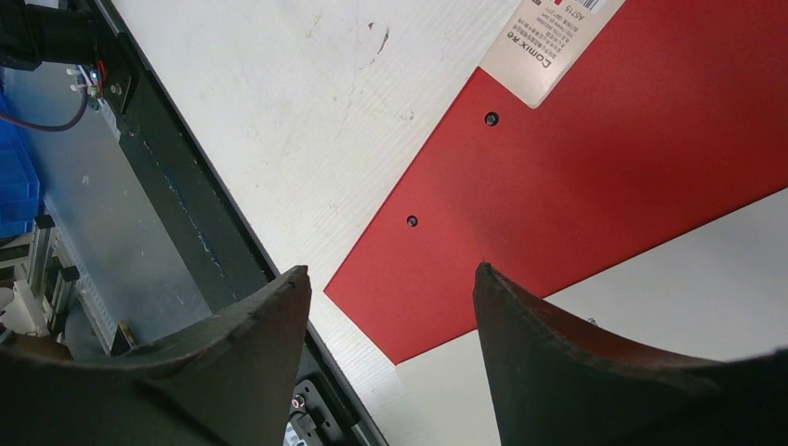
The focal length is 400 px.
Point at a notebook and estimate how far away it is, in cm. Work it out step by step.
Position in the image: (576, 186)
Endpoints: (504, 31), (611, 266)
Size in the image = sqrt((611 - 504)^2 + (266 - 31)^2) = 258 px
True size: about 13.9 cm
Distance from the camera = focal length * true size / size in the image = 400 * 13.9 / 258 = 21.6 cm
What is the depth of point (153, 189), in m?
0.52
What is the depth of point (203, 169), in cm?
45.3
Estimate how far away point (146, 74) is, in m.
0.48
